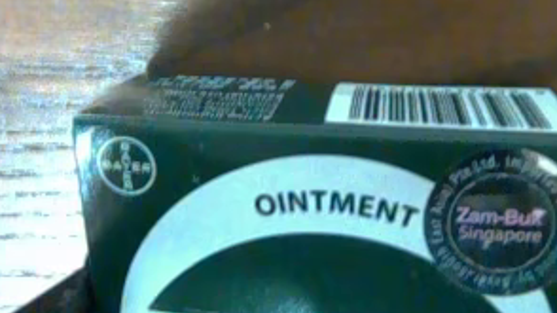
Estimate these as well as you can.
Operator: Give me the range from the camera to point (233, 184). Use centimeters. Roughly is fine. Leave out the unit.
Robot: 7
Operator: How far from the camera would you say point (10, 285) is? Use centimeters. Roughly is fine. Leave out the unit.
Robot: 12
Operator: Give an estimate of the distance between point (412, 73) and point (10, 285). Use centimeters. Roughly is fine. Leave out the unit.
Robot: 8
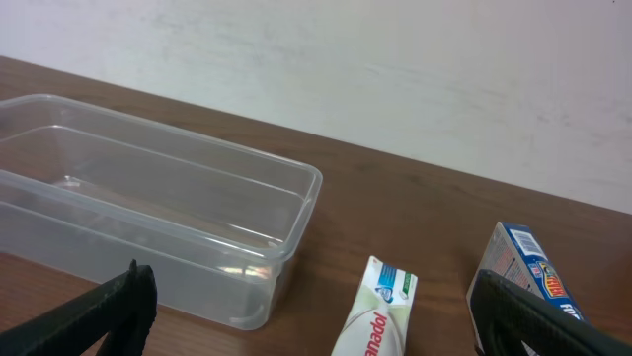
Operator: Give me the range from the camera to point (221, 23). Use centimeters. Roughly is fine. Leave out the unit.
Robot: 55
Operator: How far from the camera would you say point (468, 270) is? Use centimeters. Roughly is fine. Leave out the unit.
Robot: 37
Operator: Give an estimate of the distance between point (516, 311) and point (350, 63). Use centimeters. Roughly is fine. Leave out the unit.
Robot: 53
